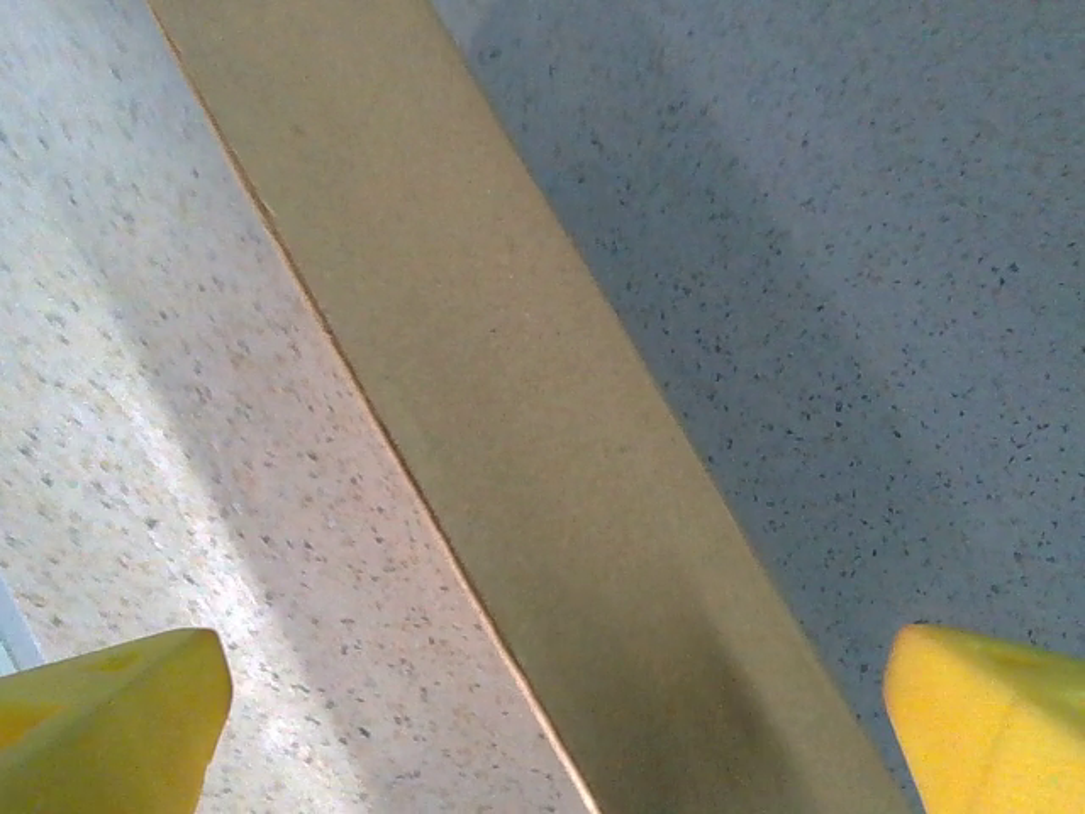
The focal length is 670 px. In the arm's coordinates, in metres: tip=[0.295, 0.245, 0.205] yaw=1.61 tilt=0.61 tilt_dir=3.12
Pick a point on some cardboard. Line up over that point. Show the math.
Cardboard: pixel (687, 696)
Spot straight below the gripper: (547, 629)
Offset right in the picture ≈ 0.025 m
Offset up in the picture ≈ -0.012 m
Picture right, in the arm's axes = (cos(yaw), sin(yaw)) = (cos(1.61), sin(1.61)) = (-0.039, 0.999)
Picture up, in the arm's axes = (-sin(yaw), cos(yaw)) = (-0.999, -0.039)
Move = offset right × picture right + offset up × picture up = 0.025 × (-0.039, 0.999) + (-0.012) × (-0.999, -0.039) = (0.011, 0.025) m
New position = tip + move = (0.295, 0.245) + (0.011, 0.025) = (0.306, 0.270) m
Distance to move = √(0.011² + 0.025²) = 0.027 m
Lined up before the move (within 0.02 m)? 0.027 ≥ 0.02, so no
